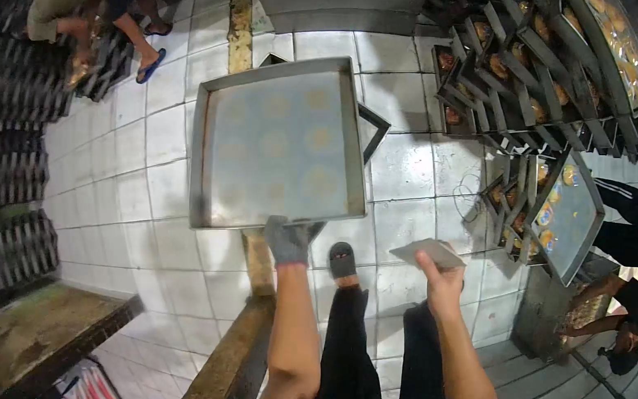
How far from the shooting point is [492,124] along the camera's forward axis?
73.9cm

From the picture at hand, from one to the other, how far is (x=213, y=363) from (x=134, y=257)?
98.9 cm

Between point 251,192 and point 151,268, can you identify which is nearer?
point 251,192

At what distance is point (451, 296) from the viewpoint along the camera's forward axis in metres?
0.35

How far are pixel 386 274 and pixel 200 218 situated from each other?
859 millimetres

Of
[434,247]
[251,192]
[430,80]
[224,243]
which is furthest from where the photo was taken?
[224,243]

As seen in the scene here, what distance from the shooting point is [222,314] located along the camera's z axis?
1.21 metres

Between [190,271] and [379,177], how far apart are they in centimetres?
107.1

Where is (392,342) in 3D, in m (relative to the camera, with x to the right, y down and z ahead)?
(0.391, 0.759, 1.164)

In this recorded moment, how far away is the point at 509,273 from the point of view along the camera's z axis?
3.580 feet

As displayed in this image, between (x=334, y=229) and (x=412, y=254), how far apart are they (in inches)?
29.94

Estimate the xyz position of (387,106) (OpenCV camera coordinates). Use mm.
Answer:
(310, -428, 1083)

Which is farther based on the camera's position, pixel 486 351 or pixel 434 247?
pixel 486 351

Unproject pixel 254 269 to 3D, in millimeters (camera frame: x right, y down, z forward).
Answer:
(-308, 332, 1156)

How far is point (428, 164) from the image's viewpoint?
42.53 inches

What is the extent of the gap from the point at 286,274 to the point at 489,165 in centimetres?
109.1

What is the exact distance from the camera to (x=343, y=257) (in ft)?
3.70

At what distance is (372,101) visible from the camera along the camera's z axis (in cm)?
107.4

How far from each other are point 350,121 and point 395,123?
56.1 centimetres

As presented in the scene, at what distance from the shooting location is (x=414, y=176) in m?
1.08

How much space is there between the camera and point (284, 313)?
427mm

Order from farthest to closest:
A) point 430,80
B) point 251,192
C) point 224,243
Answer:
point 224,243 → point 430,80 → point 251,192

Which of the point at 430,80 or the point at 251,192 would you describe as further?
the point at 430,80
